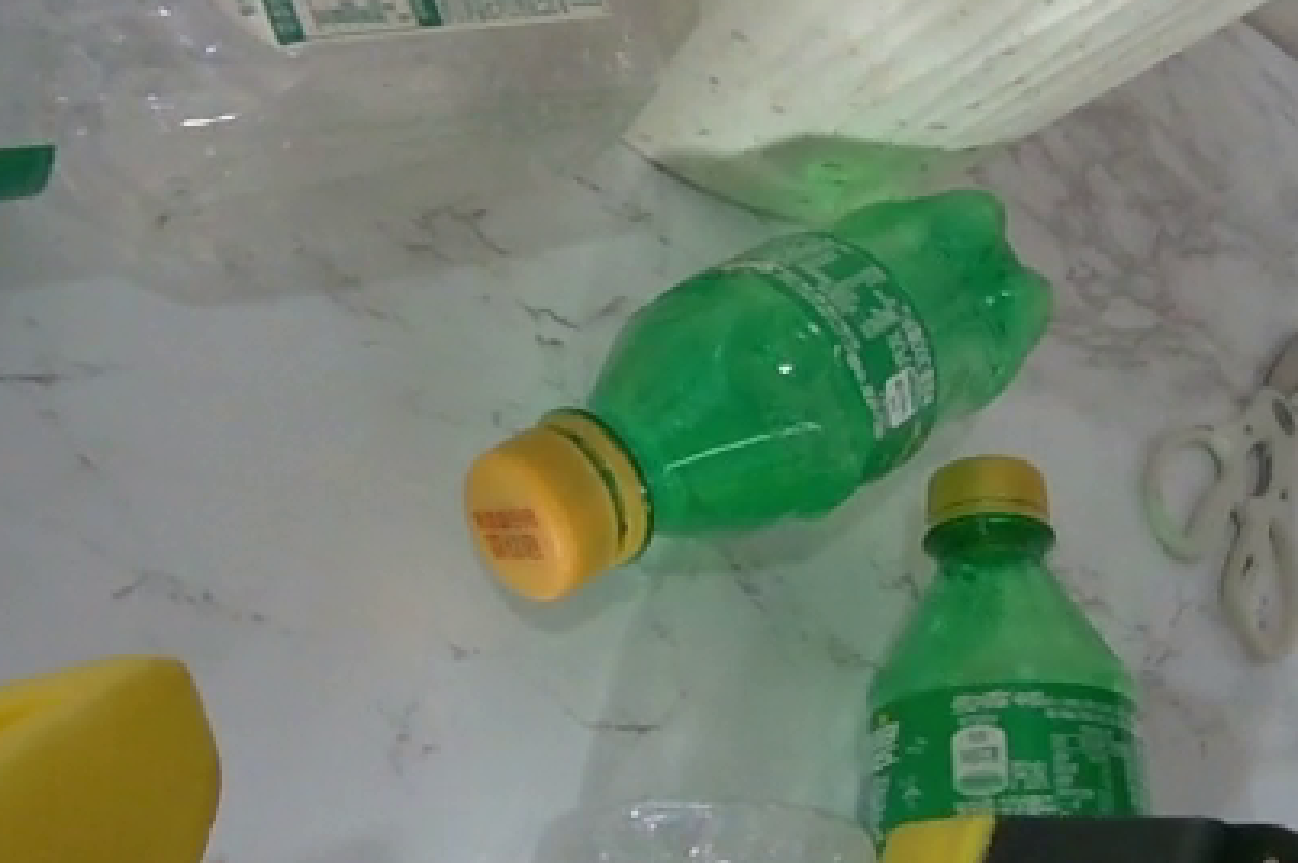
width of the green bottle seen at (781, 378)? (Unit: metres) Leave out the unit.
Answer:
0.055
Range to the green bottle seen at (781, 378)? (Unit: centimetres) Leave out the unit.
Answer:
24.8
